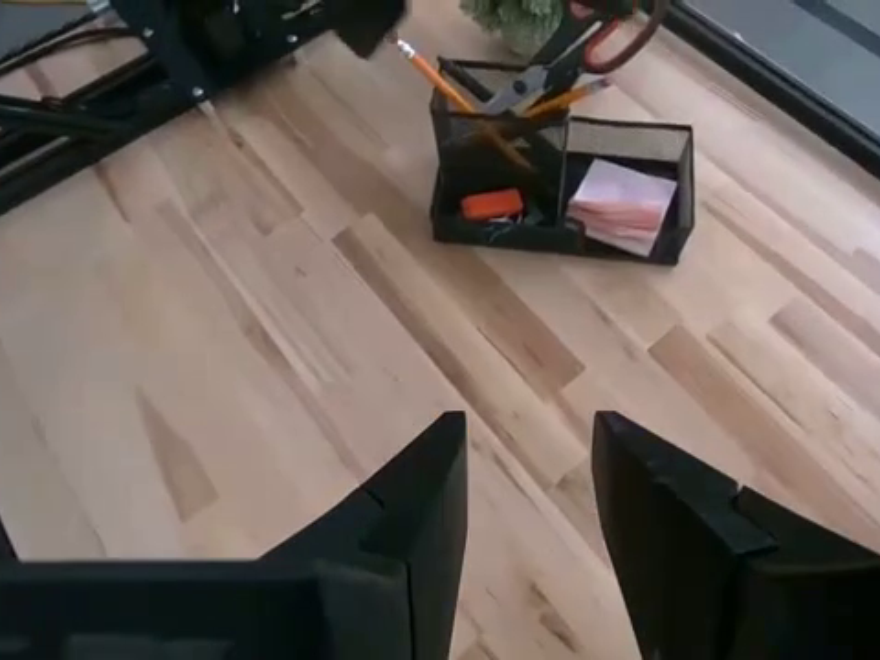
Suppose the image were accidentally flipped left-to-right. On which side of centre would the red-handled scissors then be, left or right?
left
Turning the image 90 degrees clockwise, in which half would the red-handled scissors land, top or bottom?
bottom
